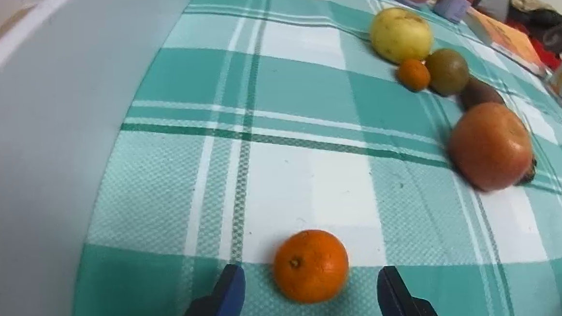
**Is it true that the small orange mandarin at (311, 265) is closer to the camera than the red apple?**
yes

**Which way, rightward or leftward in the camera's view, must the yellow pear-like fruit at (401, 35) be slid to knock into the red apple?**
rightward

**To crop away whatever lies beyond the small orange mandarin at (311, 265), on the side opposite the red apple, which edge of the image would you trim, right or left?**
left

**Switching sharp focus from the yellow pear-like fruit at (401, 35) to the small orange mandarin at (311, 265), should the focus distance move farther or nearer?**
nearer

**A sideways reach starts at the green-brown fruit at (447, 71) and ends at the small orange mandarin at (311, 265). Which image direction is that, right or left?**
left

